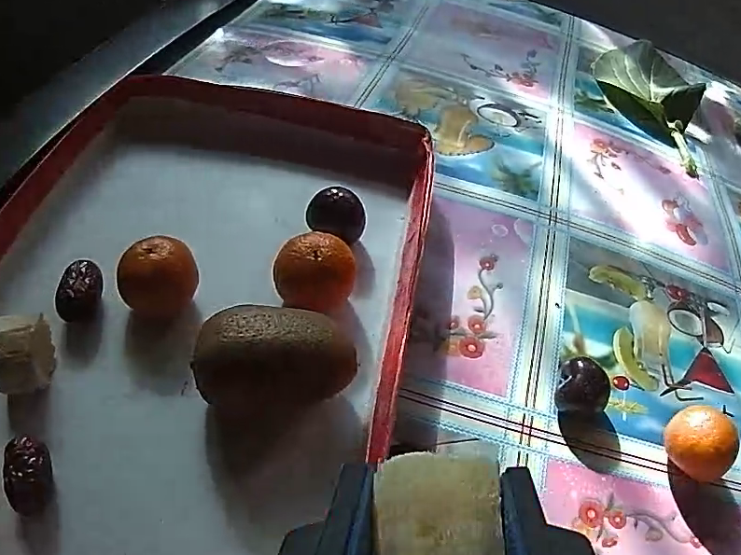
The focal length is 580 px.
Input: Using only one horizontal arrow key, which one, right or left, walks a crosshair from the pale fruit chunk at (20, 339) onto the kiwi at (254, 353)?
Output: Right
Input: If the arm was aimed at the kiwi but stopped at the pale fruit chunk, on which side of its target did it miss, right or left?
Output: Left
